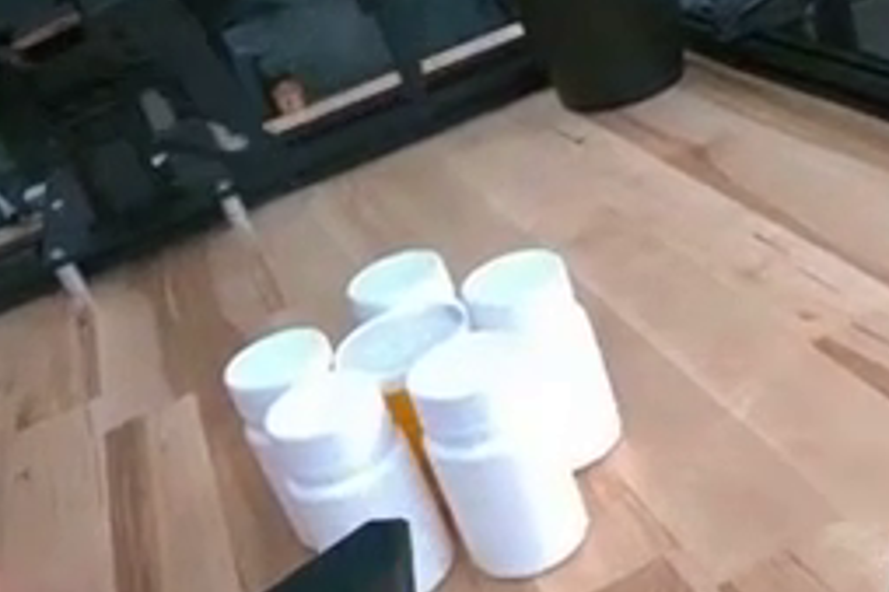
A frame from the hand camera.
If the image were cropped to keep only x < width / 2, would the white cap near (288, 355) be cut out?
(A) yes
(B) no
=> B
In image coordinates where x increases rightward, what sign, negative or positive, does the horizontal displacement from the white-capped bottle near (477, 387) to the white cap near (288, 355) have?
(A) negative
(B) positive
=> A
